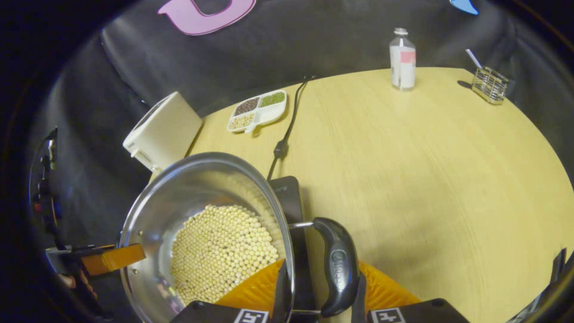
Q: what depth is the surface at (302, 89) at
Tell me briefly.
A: 21.3 in, roughly.
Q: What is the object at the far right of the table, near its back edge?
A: A small wire holder
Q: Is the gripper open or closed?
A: Open, around the side of the pot
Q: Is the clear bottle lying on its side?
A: No, the bottle is standing upright.
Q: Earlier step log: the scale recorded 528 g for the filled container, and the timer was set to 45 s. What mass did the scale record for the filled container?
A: 528 g
